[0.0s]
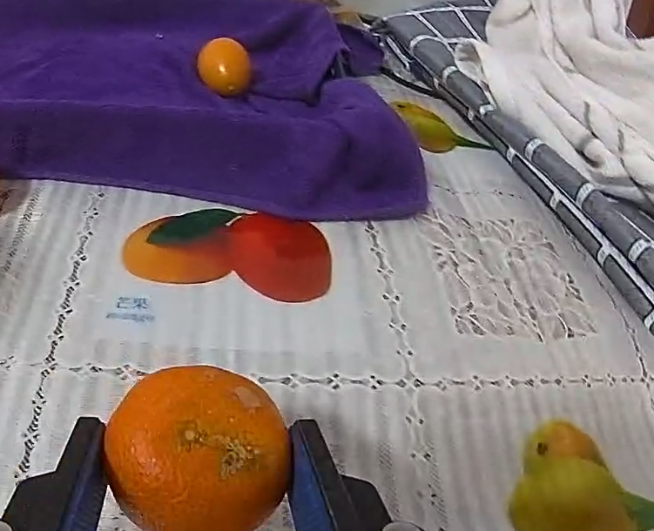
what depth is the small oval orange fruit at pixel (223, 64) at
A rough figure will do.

287mm.

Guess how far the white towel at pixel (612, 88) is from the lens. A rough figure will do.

278mm or so.

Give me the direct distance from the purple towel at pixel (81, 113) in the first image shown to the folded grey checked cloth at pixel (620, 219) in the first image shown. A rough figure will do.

Best guess: 264mm.

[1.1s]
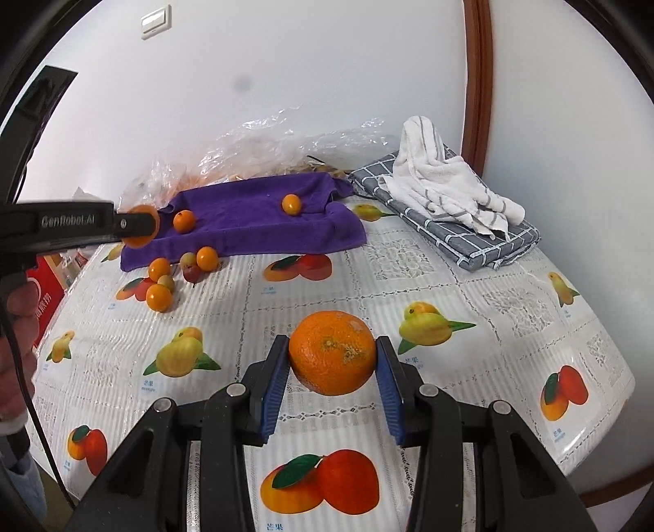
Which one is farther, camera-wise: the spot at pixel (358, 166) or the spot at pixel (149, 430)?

the spot at pixel (358, 166)

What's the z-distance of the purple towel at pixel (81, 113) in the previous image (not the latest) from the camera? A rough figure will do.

About 210mm from the camera.

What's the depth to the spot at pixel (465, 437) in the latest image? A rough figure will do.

The depth is 63mm.

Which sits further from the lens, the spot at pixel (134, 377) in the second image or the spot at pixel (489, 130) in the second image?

The spot at pixel (489, 130) in the second image is more distant.

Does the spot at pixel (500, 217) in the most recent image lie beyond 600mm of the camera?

nope

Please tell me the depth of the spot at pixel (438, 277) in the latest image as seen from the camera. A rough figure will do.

Around 283mm.

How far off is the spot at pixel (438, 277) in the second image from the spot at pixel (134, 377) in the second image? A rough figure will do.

~361mm

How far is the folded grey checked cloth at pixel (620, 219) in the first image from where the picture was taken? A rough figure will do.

It's roughly 247mm from the lens.

